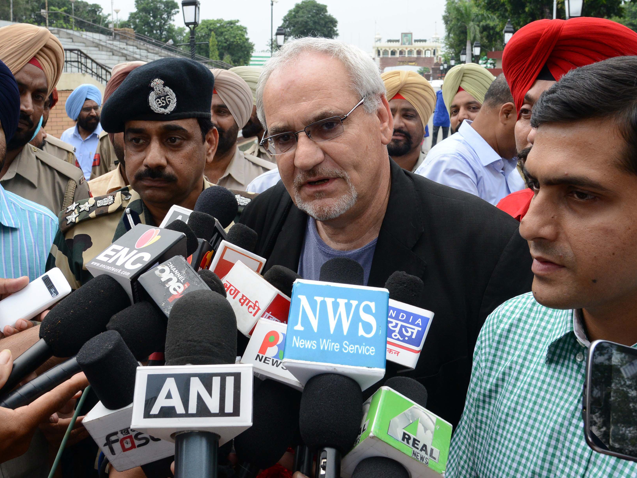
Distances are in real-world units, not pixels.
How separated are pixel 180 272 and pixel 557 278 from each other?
0.95 meters

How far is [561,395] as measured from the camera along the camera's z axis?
5.67ft

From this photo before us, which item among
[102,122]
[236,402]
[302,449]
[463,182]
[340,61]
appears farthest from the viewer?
[463,182]

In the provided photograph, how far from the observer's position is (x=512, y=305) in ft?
6.50

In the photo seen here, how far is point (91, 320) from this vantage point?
58.1 inches

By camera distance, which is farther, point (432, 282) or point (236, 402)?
point (432, 282)

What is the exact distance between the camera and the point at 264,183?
193 inches

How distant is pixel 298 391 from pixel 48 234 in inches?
72.7

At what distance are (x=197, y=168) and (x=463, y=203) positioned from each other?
139 centimetres

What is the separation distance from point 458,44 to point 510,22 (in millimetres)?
27455

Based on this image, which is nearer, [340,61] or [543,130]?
[543,130]

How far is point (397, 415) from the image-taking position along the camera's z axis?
1321mm

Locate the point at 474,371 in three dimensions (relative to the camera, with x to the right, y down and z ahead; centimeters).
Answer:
(51, 43, 199)

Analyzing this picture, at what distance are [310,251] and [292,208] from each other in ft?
0.84

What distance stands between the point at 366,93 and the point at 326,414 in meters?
1.50

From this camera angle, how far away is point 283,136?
7.83 ft

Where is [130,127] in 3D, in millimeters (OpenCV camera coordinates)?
(-937, -559, 2988)

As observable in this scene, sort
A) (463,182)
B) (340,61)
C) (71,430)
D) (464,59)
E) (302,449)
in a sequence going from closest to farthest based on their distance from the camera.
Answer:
(302,449), (71,430), (340,61), (463,182), (464,59)

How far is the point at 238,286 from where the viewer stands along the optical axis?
1691 millimetres

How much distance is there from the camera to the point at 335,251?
98.4 inches

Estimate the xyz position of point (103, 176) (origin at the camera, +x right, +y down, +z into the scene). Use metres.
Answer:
(-1.82, -0.53, 5.07)

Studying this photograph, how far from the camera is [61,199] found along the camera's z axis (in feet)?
13.6
